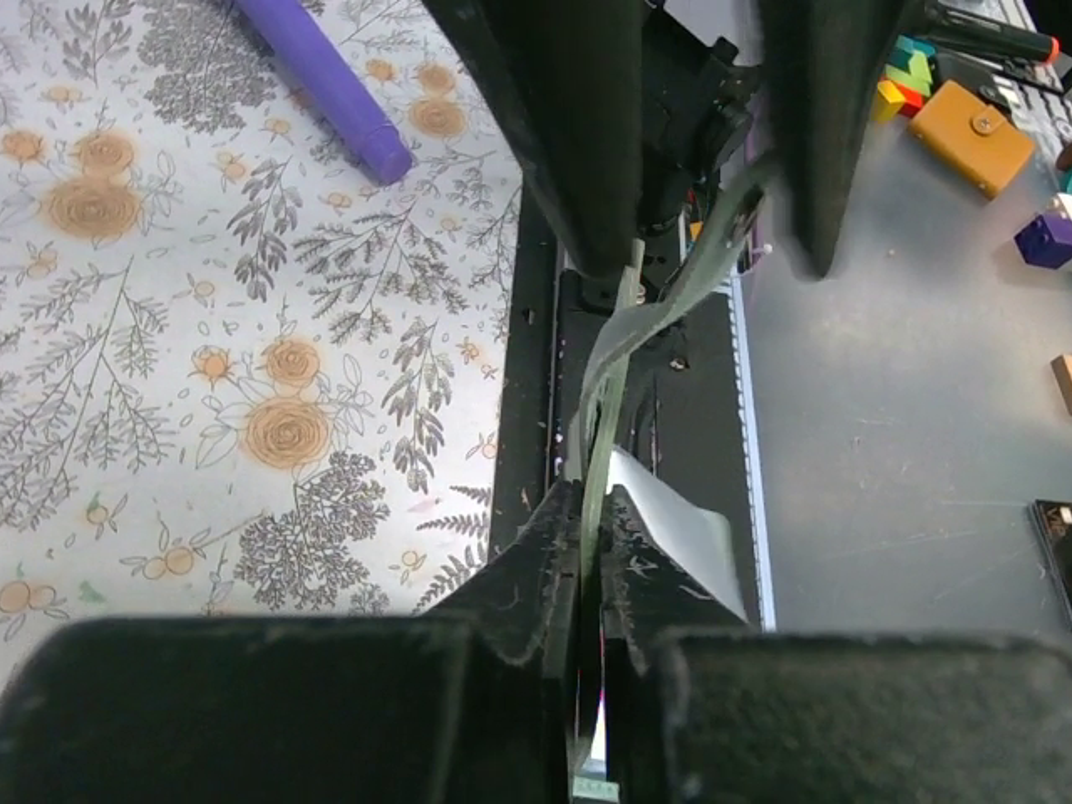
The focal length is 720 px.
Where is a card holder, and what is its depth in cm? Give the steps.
Position in the image: (963, 126)
Edges: (929, 99), (1016, 175)
Apparent size = √((1016 - 929)² + (175 - 99)²) = 116 px
True size ≈ 10.8 cm
Distance = focal length × true size / apparent size = 720 × 10.8 / 116 = 67.0 cm
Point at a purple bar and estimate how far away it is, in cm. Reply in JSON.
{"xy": [367, 124], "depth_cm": 44.5}
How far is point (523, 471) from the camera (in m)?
0.401
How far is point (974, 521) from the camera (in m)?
0.479
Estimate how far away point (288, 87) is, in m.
0.476
